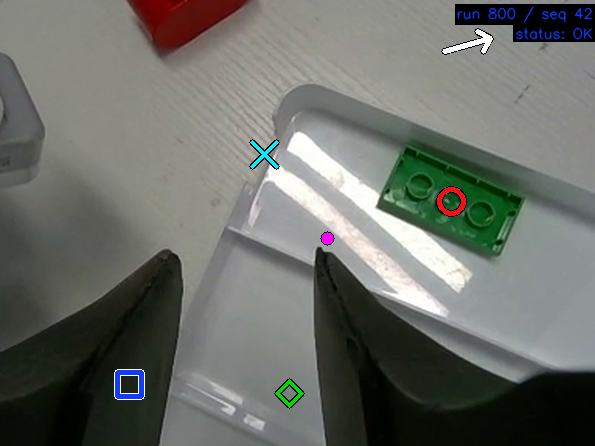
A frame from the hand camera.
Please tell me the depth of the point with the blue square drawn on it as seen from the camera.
9.7 cm

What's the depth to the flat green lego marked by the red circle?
30.7 cm

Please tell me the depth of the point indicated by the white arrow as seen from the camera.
32.5 cm

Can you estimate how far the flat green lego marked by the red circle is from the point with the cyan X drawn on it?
9.9 cm

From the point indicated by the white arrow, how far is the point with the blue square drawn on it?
29.0 cm

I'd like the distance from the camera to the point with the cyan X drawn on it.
32.5 cm

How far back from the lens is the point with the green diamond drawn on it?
30.5 cm

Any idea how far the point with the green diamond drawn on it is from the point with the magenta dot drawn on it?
8.0 cm

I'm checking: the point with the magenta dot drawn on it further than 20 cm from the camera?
Yes

